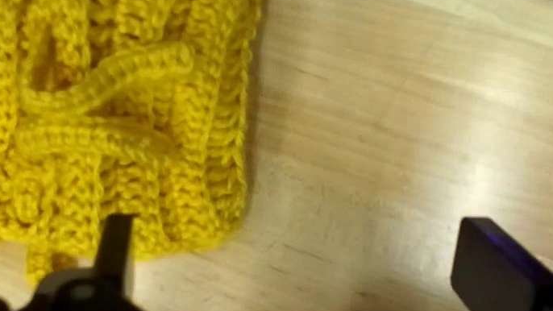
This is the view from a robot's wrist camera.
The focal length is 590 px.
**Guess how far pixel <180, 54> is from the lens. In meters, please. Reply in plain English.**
Pixel <180, 54> sits about 0.207 meters away.

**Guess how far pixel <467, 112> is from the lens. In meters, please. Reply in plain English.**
Pixel <467, 112> sits about 0.256 meters away.

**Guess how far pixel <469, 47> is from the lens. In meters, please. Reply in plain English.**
Pixel <469, 47> sits about 0.256 meters away.

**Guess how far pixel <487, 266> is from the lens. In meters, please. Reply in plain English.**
Pixel <487, 266> sits about 0.153 meters away.

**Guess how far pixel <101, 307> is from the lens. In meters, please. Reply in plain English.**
Pixel <101, 307> sits about 0.106 meters away.

